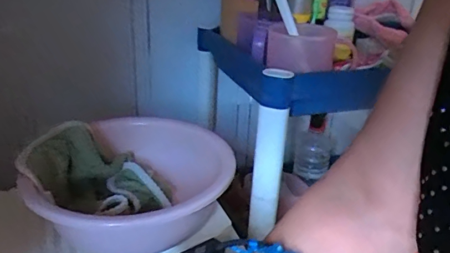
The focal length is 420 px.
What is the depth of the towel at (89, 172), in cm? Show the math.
Opposite edges: (49, 130), (170, 206)
True size ~ 16.1 cm
Size in pixels = sqrt((170 - 49)**2 + (206 - 130)**2) = 143 px
Depth = focal length * true size / size in pixels = 420 * 16.1 / 143 = 47.3 cm
